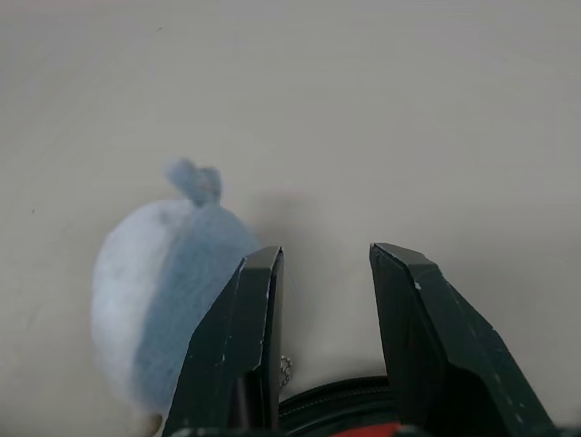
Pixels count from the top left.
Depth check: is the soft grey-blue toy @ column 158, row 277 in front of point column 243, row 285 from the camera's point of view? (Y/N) N
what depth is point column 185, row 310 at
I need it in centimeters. 12.1 centimeters
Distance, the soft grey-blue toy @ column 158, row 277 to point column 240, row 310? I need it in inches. 2.5 inches
